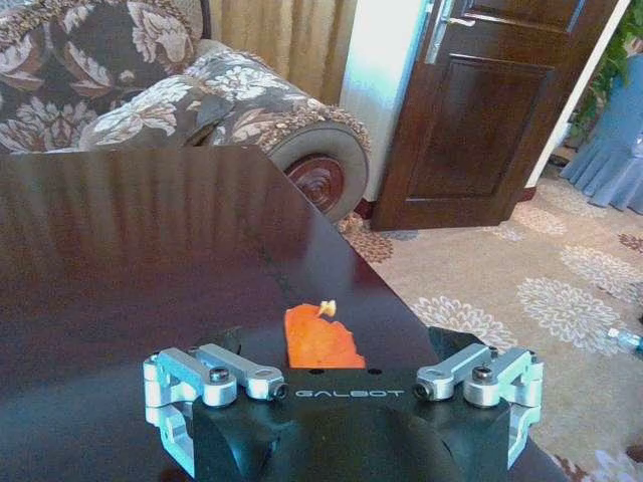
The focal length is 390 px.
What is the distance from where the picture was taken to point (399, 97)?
162.8cm

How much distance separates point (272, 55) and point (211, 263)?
6.873ft

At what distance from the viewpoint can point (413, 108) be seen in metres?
1.60

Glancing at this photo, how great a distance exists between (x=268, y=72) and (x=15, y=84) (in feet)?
2.14

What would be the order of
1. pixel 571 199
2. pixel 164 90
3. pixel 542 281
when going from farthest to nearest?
pixel 571 199
pixel 542 281
pixel 164 90

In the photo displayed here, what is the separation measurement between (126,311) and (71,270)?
50 mm

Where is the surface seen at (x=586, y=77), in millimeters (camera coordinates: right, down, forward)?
(1411, -873, 2039)

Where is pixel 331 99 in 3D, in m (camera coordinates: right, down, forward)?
(0.088, -0.900, 2.447)

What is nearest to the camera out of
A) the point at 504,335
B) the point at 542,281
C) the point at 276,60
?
the point at 504,335

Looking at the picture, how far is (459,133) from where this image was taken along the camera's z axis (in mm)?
1732

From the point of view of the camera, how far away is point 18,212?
27.1 centimetres

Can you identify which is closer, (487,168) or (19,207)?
(19,207)

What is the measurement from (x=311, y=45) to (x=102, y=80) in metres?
1.46

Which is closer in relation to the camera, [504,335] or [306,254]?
[306,254]

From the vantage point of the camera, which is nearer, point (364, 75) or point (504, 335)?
point (504, 335)

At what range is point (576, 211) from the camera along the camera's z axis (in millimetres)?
2507

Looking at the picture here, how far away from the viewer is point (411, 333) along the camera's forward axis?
24.5 cm

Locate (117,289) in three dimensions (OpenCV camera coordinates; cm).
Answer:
(-11.7, 2.7, 22.9)

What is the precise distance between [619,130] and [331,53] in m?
1.93

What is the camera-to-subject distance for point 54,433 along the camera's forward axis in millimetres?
162

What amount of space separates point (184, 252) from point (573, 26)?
6.419 feet

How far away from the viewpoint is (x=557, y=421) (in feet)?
3.90

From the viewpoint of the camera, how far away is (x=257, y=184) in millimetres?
365
